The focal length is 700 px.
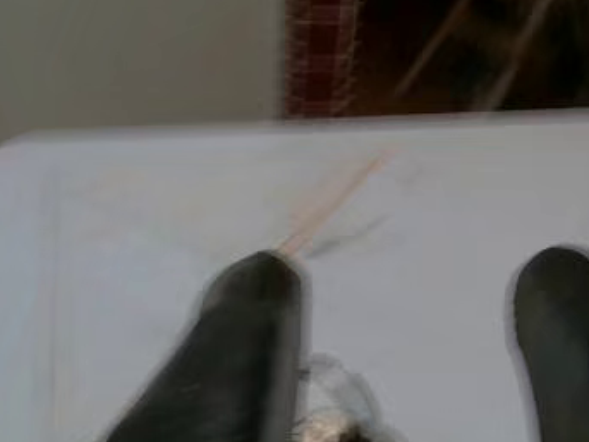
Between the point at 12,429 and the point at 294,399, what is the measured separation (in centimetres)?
12.2

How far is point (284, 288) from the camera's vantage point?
0.091 meters

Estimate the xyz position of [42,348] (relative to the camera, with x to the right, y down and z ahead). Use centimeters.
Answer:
(-7.2, 3.7, 20.5)

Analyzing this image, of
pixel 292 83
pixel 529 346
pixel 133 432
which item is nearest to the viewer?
pixel 133 432

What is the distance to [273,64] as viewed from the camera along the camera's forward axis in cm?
73.5

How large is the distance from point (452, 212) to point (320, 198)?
57 millimetres

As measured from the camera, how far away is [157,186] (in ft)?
0.973

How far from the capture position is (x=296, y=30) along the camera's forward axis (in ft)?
2.288

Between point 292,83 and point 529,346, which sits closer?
point 529,346

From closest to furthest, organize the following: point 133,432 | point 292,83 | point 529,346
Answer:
point 133,432
point 529,346
point 292,83

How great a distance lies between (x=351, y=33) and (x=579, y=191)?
43.5 cm

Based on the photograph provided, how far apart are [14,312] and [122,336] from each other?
0.036 meters

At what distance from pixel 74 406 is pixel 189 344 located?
12.4 cm

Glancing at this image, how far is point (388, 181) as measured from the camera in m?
0.310

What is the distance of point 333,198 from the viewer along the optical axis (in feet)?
0.966

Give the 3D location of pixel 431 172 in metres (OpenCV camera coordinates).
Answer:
(0.065, -0.023, 0.321)

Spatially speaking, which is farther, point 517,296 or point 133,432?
point 517,296

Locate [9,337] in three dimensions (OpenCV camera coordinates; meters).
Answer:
(-0.083, 0.034, 0.210)

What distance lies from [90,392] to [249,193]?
125 millimetres

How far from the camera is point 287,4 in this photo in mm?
689

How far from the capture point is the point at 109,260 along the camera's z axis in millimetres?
247

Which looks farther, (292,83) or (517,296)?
(292,83)

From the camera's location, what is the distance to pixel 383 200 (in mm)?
295
